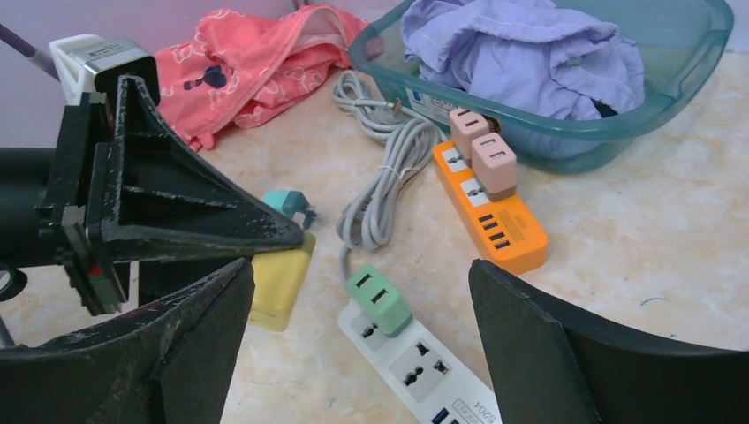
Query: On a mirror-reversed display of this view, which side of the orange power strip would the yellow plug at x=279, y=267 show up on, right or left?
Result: Right.
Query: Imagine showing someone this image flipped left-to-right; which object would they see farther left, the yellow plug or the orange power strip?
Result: The orange power strip.
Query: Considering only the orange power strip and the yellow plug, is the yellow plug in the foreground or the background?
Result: The foreground.
